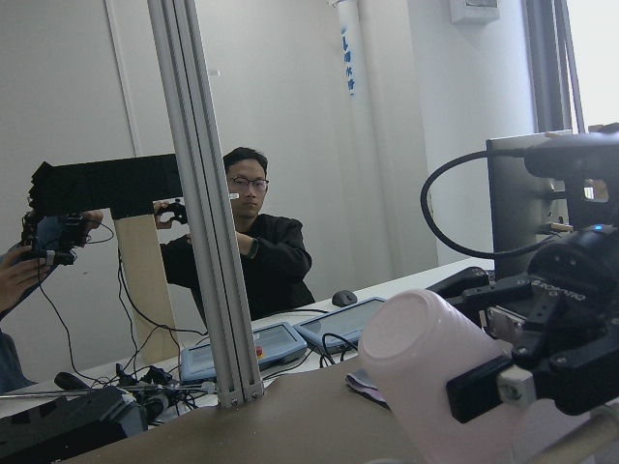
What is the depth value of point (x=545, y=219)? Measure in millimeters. around 1113 millimeters
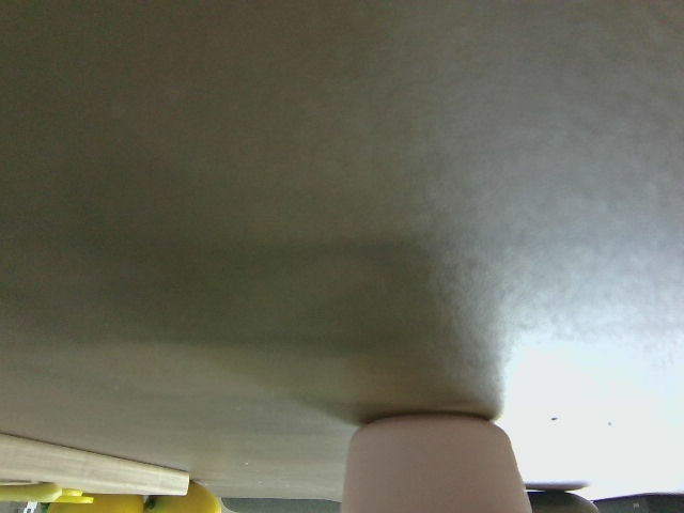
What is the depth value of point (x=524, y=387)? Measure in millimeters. around 131 millimeters
